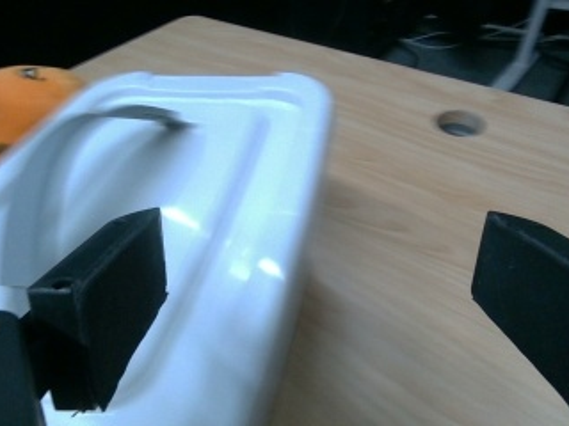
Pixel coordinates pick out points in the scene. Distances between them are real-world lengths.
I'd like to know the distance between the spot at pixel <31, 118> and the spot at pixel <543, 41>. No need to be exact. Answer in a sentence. The spot at pixel <543, 41> lies at a distance from the spot at pixel <31, 118> of about 2.00 meters.
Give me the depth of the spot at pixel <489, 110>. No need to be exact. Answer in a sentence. In camera coordinates, the spot at pixel <489, 110> has a depth of 0.42 meters.
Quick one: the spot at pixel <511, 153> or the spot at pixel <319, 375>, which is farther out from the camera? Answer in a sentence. Checking the spot at pixel <319, 375> against the spot at pixel <511, 153>, the farther from the camera turns out to be the spot at pixel <511, 153>.
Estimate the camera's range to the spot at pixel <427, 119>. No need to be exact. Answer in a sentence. In camera coordinates, the spot at pixel <427, 119> has a depth of 0.42 meters.
